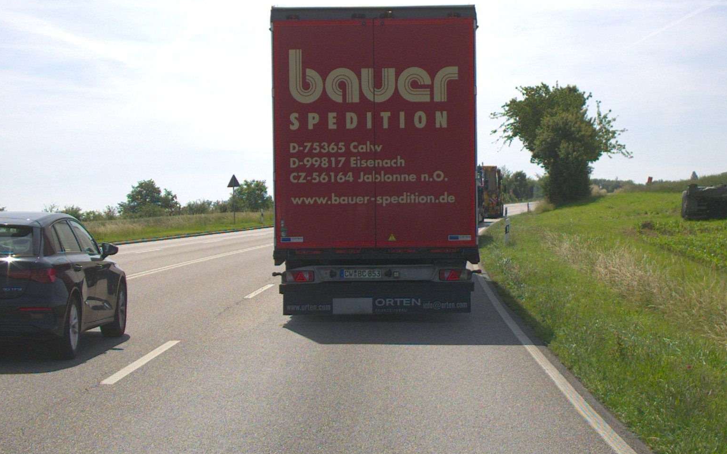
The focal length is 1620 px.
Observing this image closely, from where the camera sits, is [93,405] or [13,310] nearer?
[93,405]

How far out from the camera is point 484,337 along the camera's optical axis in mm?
18201

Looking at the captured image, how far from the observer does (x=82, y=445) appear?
10125 mm

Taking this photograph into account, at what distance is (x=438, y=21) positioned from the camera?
1965 centimetres

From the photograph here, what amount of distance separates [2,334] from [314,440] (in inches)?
180

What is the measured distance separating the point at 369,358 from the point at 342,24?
5394 millimetres

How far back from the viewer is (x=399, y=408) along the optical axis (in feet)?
39.2

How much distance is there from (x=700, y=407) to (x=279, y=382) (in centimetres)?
389

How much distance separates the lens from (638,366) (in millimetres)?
13900

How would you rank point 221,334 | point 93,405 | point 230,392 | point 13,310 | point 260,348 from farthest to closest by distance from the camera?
point 221,334 > point 260,348 > point 13,310 > point 230,392 > point 93,405

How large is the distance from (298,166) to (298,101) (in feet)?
2.58

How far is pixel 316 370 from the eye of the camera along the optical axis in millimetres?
14700

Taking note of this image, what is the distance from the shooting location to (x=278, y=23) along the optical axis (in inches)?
772

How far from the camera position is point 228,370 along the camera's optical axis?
14.7 metres

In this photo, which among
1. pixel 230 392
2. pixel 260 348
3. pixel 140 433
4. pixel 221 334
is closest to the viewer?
pixel 140 433

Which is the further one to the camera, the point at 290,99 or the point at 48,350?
the point at 290,99

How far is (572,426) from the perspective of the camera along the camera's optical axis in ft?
36.4

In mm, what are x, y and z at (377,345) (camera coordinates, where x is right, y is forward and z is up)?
(149, 17042, -1241)

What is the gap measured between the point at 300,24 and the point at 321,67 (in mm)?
594

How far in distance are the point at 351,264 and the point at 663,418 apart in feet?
36.9

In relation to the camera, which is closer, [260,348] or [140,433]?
[140,433]

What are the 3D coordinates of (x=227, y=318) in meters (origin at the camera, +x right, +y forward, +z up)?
(-1.73, 20.66, -1.16)

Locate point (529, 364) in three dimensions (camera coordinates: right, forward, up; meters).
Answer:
(1.57, 15.36, -1.29)
